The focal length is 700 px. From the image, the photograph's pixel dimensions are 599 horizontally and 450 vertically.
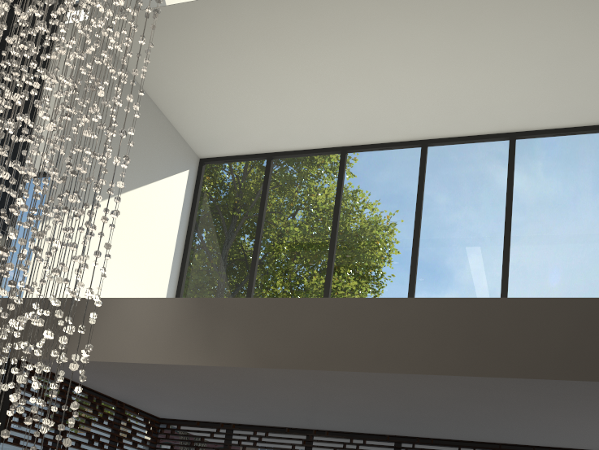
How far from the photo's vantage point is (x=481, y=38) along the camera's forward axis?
630 centimetres

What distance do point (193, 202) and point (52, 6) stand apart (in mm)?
2746

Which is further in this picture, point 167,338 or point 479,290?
point 479,290

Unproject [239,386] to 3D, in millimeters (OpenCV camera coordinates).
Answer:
(-453, 1207, 5178)

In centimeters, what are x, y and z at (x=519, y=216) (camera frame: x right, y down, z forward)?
(211, -6, 700)

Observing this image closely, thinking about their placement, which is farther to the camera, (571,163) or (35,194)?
(571,163)

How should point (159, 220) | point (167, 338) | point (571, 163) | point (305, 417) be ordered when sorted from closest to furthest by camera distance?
point (167, 338), point (305, 417), point (571, 163), point (159, 220)

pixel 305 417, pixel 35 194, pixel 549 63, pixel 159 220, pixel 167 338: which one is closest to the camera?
pixel 35 194

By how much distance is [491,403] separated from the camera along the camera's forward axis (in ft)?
15.3

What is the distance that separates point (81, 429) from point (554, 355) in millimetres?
3982

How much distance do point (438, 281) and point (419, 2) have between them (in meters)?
2.49

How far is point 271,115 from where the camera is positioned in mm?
7627

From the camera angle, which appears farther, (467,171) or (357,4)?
(467,171)

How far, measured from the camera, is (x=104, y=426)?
6.26 m

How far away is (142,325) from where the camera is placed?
16.5ft

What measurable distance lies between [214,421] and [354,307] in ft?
9.76

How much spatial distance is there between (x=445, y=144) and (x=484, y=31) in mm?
1576

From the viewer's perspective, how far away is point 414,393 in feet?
15.4

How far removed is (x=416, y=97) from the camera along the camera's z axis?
709 centimetres

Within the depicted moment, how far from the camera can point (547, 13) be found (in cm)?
598

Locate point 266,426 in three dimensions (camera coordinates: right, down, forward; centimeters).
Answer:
(-33, 198, 673)

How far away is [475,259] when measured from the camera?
6.94m

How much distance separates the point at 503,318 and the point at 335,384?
1.22 meters
